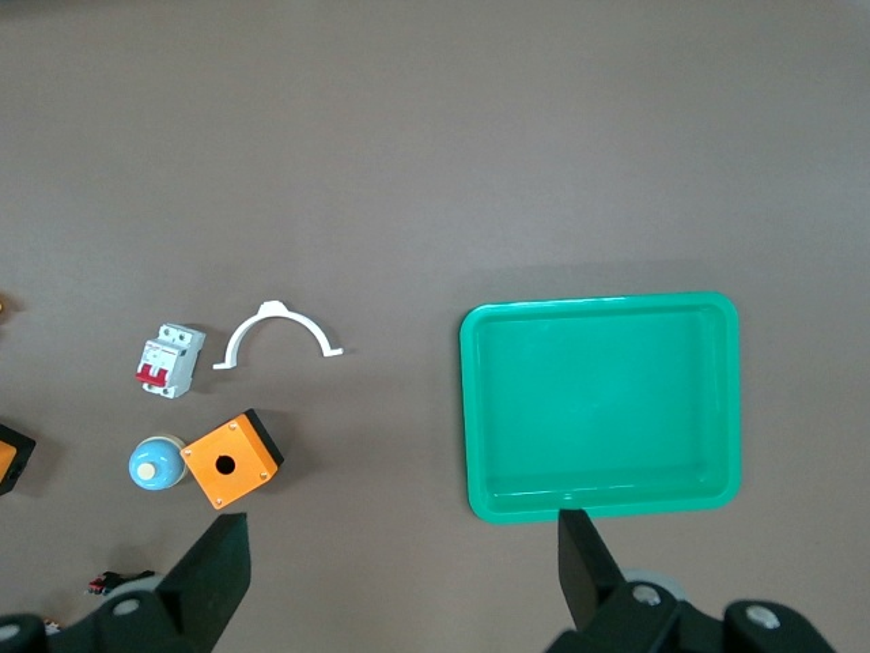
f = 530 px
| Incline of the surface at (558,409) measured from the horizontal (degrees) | 0 |
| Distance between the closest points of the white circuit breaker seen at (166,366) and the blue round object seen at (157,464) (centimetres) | 5.7 |
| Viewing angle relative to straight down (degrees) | 4 |
